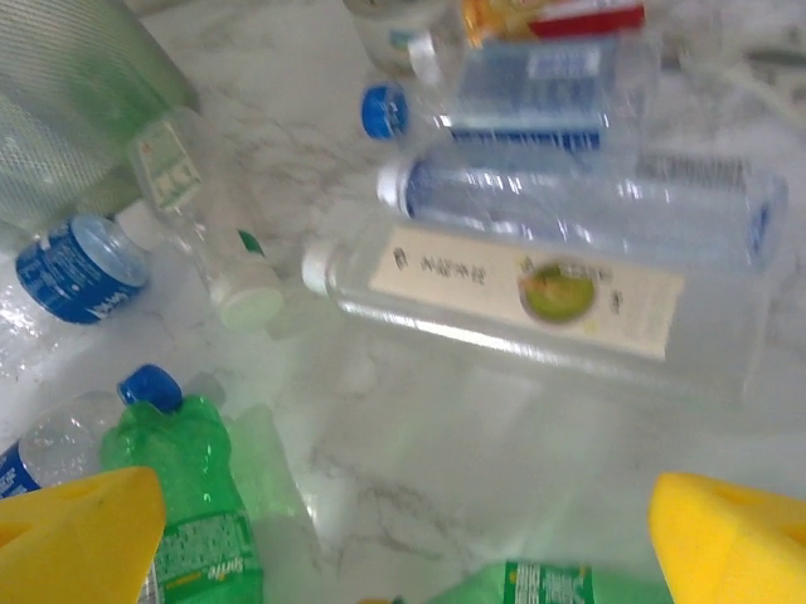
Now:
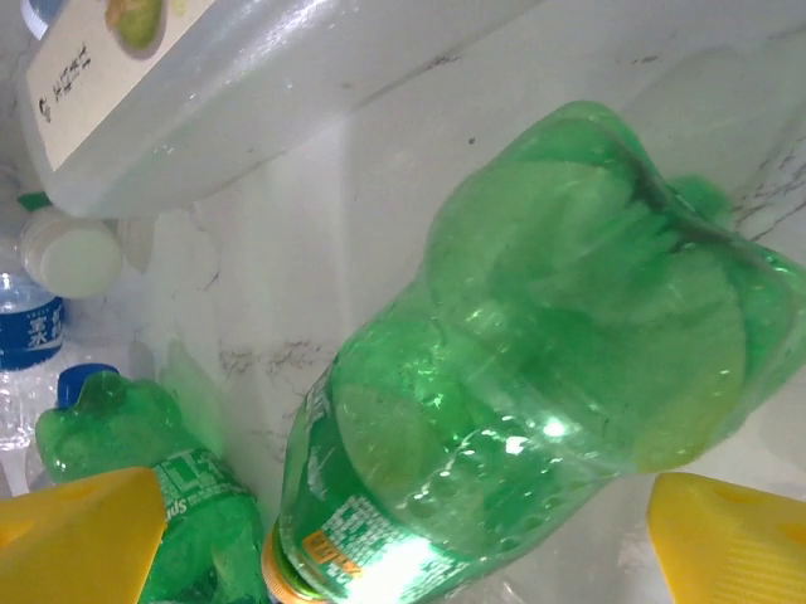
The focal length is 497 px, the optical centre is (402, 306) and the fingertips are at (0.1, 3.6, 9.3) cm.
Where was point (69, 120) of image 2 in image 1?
[423, 284]
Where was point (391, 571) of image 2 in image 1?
out of view
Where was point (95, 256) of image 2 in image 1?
[265, 311]
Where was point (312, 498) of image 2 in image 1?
out of view
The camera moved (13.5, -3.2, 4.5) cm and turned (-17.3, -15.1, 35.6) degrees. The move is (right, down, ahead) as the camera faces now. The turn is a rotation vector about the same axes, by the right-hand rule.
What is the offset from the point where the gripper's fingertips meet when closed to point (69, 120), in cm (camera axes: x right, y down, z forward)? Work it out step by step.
Match in image 1: (423, 284)
Lens distortion: small
Corrected for the turn = (423, 284) rotated by (17.3, 15.1, -35.6) degrees = (489, 80)
Shift in x = 489 − 69 = 420 px
Pixels from centre = 489 − 402 = 87 px
Depth = (focal length × move right − pixels from centre × move ahead) / shift = (497 × 13.5 − 87 × 4.5) / 420 = (6709.5 − 391.5) / 420 = 6318 / 420 = 15.0 cm
Right of the camera ≈ -10.2 cm
Down from the camera ≈ -5.7 cm
Offset = (right, down, depth) − fingertips = (-10.2, -5.7, 15.0) − (0.1, 3.6, 9.3) = (-10.3, -9.3, 5.7) cm
Would closing now pinch that exact spot? no
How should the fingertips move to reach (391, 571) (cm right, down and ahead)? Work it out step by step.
Match in image 1: out of view, so can't triangulate
Depth ≈ 9.5 cm
Right of the camera = (x − centre x) × depth / focal length = (391 − 402) × 9.5 / 497 = -0.2 cm
Down from the camera = (y − centre y) × depth / focal length = (571 − 306) × 9.5 / 497 = 5.1 cm
Offset = (right, down, depth) − fingertips = (-0.2, 5.1, 9.5) − (0.1, 3.6, 9.3) = (-0.3, 1.5, 0.2) cm
Would closing now pinch that exact spot? maybe
